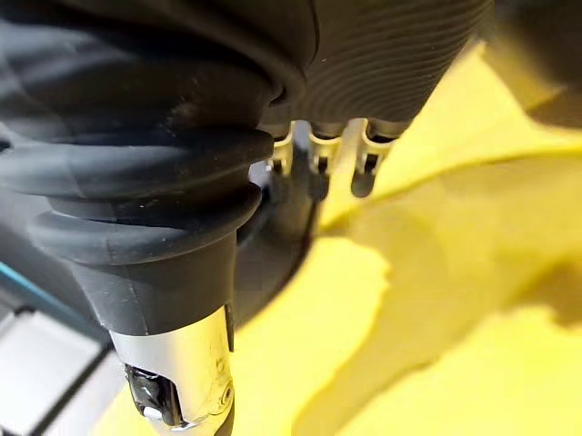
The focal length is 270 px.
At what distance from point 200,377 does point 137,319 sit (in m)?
0.028

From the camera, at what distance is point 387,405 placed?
0.121 m

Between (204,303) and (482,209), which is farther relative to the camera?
(482,209)

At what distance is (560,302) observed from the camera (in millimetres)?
108

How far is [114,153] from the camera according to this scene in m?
0.049

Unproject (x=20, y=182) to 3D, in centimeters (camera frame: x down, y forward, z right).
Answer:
(-0.9, 5.2, -5.0)

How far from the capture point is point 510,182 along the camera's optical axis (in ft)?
0.497

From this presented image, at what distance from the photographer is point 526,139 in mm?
158

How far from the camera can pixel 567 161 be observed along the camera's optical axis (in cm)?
13.9

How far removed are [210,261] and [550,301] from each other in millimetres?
134

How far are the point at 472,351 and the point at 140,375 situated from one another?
0.408 ft

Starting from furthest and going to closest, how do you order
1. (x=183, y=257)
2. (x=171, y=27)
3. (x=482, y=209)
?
(x=482, y=209) > (x=183, y=257) > (x=171, y=27)

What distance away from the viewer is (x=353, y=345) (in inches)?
5.95

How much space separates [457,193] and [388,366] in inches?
4.29

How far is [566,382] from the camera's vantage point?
3.65 inches

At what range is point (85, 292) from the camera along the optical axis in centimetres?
6.9

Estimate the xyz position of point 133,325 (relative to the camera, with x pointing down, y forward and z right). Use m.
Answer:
(0.025, 0.072, -0.039)

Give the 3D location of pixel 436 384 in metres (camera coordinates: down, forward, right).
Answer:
(0.065, 0.114, 0.063)

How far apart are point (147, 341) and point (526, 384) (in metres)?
0.129

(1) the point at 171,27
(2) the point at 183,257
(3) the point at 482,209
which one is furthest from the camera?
(3) the point at 482,209

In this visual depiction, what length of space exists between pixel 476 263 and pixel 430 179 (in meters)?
0.069

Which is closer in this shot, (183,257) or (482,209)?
(183,257)
